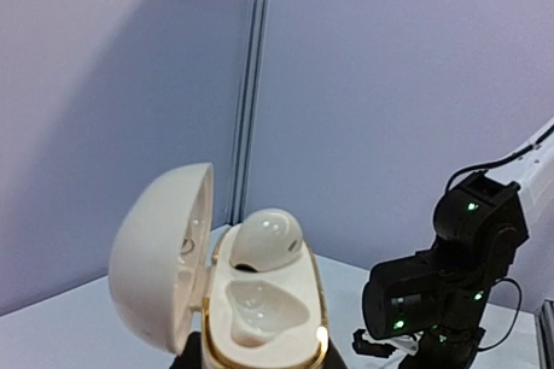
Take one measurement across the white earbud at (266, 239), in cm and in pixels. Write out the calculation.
Physical size: about 1.4 cm
Endpoints: (236, 235), (300, 245)
Size in the image = sqrt((300 - 236)^2 + (245 - 235)^2) = 65 px
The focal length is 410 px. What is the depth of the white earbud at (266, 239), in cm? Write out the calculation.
Distance from the camera = focal length * physical size / size in the image = 410 * 1.4 / 65 = 8.8 cm
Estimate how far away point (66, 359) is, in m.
0.422
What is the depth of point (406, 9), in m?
0.759
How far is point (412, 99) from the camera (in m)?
0.771
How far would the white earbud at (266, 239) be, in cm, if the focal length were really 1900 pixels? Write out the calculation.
Distance from the camera = focal length * physical size / size in the image = 1900 * 1.4 / 65 = 40.9 cm
